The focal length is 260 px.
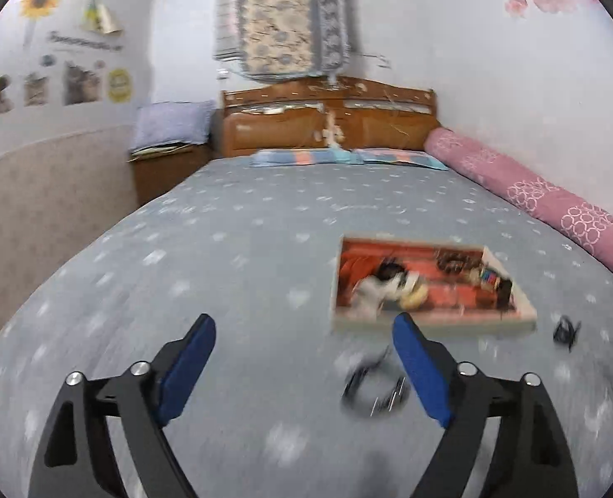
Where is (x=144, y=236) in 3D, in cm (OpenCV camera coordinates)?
(-43.9, -3.4, 59.9)

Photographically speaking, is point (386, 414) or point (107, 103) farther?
point (107, 103)

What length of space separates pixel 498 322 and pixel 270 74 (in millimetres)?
2063

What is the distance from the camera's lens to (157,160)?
5.251 ft

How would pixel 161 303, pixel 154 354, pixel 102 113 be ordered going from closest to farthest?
pixel 154 354, pixel 161 303, pixel 102 113

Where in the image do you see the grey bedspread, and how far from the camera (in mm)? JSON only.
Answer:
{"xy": [228, 251], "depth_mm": 527}

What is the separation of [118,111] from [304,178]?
1.569 m

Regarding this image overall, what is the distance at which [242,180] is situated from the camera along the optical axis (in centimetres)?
114.1

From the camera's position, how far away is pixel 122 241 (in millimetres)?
579

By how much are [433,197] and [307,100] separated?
4.575ft

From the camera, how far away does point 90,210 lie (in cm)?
118.9

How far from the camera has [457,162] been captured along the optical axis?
1.366m

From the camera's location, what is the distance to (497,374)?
0.231 meters

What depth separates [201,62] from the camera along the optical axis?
1616 millimetres

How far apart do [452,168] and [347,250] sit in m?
1.409

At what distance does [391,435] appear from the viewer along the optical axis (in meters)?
0.191

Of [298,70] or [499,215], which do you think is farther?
[298,70]

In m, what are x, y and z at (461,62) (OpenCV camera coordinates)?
(1.140, -1.361, 1.243)
